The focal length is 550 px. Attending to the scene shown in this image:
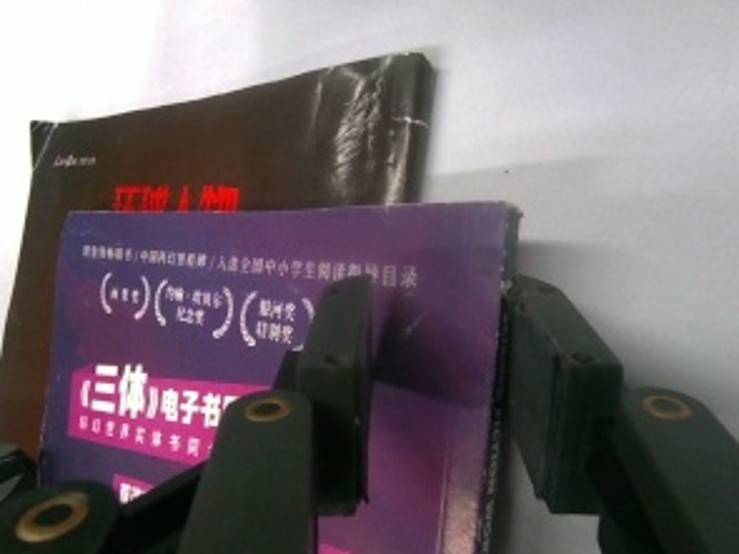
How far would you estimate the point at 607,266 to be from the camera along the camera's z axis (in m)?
0.096

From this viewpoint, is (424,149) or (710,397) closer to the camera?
(710,397)

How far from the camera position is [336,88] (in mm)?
143

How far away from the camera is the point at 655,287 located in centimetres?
9.0

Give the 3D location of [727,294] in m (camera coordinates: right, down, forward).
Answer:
(0.057, 0.003, 0.084)

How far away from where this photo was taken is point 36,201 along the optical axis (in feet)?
0.820

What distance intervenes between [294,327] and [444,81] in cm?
6.5

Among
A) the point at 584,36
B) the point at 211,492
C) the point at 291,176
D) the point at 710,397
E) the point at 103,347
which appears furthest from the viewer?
the point at 103,347

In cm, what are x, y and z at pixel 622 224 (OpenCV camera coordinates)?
(4.5, -0.9, 9.5)

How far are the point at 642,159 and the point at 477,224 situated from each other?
33 mm

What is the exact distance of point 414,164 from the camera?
12.7 cm

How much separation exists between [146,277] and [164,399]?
0.037m

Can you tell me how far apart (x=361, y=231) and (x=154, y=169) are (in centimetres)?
11.8

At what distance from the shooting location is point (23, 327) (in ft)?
0.788

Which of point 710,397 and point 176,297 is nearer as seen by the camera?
point 710,397

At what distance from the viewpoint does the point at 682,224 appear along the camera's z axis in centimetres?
8.9

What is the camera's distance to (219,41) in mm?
183

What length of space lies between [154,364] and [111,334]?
0.076 feet

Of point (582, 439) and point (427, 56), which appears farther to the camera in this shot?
point (427, 56)

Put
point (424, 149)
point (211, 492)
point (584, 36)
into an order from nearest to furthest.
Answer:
point (211, 492), point (584, 36), point (424, 149)

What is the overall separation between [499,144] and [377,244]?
1.38 inches

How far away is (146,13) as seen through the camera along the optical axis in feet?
0.718

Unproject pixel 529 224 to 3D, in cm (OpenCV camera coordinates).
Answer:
(2.9, -1.0, 9.9)
